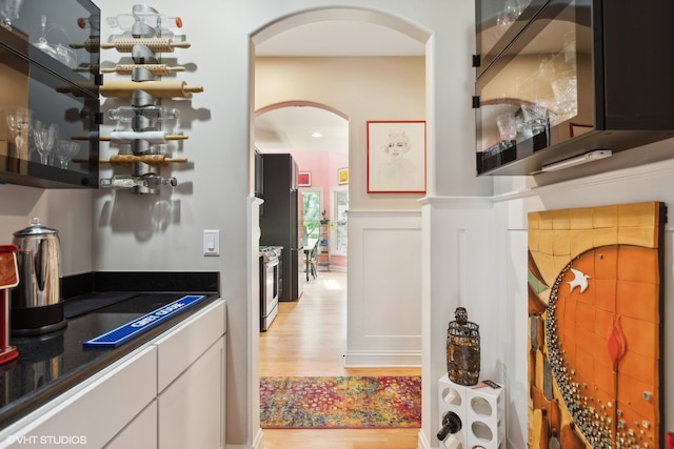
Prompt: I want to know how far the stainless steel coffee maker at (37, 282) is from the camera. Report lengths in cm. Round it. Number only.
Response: 127

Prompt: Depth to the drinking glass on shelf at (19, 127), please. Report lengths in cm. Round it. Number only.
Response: 131

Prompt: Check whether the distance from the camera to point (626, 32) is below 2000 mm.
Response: yes

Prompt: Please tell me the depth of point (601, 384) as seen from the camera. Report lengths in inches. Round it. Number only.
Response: 51

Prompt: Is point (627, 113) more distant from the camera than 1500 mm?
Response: no

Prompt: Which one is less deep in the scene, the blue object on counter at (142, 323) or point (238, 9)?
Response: blue object on counter at (142, 323)

